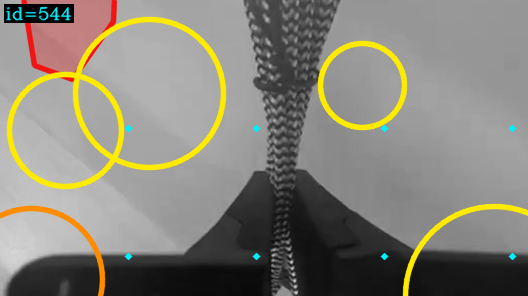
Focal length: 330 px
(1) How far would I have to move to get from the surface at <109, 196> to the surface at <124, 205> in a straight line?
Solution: 0.9cm
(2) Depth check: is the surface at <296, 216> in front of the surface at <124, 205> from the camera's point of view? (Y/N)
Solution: Y
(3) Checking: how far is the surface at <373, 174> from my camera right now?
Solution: 14.9cm
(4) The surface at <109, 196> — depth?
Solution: 17.1cm
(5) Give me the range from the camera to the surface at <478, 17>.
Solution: 13.4cm
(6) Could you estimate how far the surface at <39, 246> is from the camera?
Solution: 18.4cm
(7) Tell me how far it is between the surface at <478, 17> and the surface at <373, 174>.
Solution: 7.4cm
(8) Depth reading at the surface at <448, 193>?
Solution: 14.6cm
